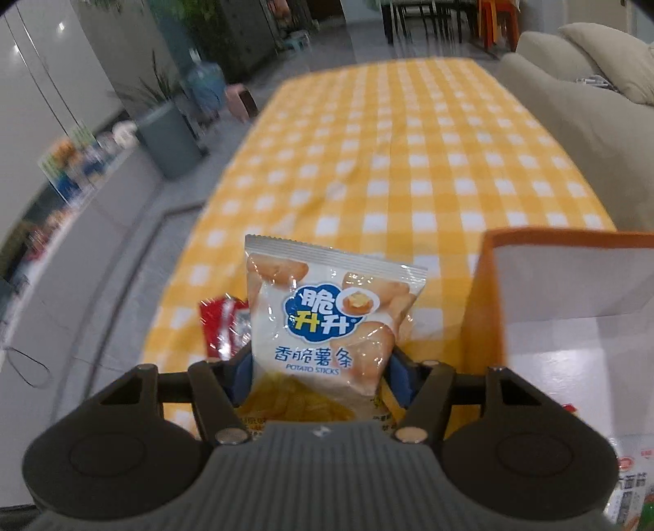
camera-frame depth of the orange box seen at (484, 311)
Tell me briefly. Somewhere near 15.1 centimetres.
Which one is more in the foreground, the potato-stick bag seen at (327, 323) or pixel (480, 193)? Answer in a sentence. I'd say the potato-stick bag seen at (327, 323).
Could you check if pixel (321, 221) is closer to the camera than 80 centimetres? yep
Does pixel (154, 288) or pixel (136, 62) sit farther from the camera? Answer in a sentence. Pixel (136, 62) is further away.
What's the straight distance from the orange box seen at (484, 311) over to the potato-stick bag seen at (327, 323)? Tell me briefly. Straight line: 9.3 centimetres.
